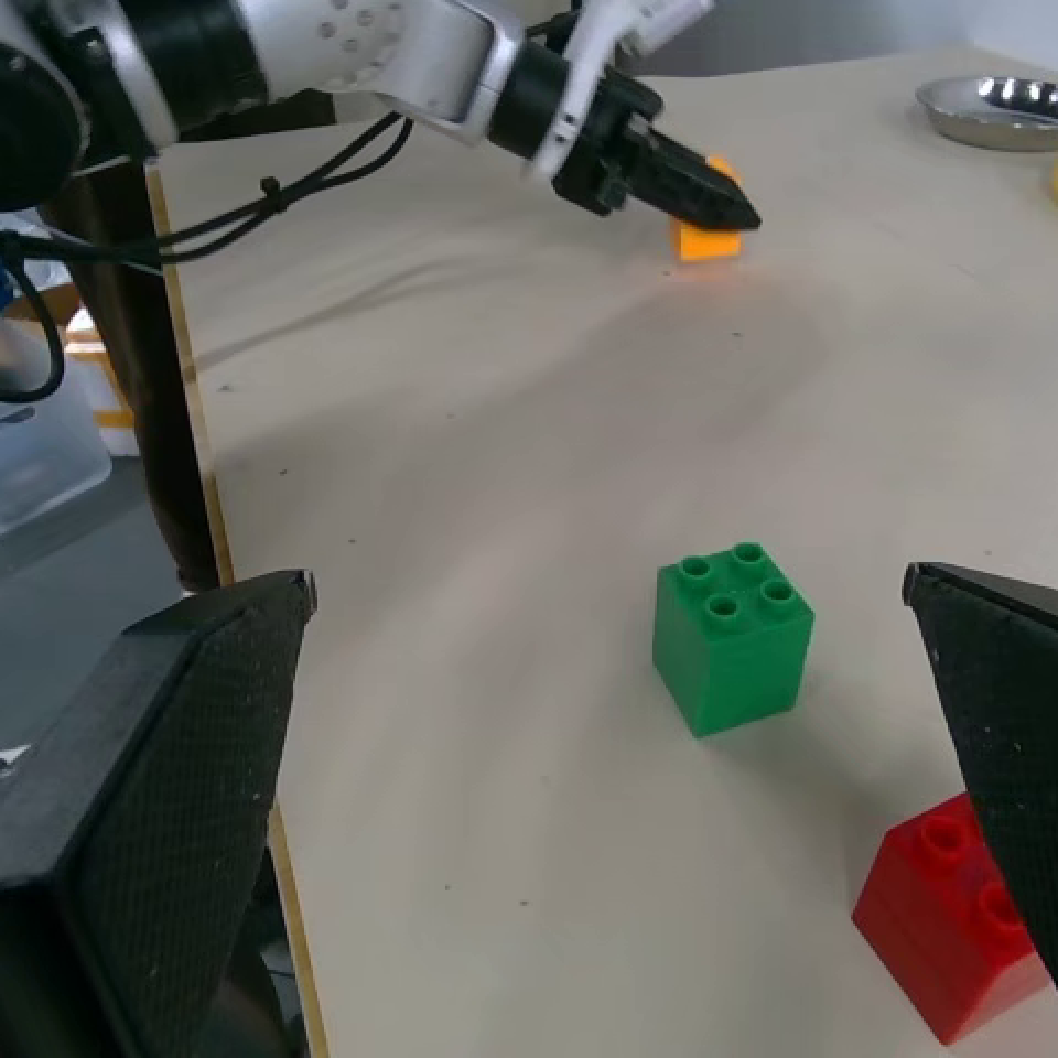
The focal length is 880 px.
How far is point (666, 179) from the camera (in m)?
0.43
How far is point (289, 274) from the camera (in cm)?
47.8
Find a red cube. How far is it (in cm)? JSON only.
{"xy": [935, 913], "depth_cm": 17.3}
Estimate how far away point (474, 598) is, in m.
0.29
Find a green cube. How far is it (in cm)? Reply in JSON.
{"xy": [730, 618], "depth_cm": 22.4}
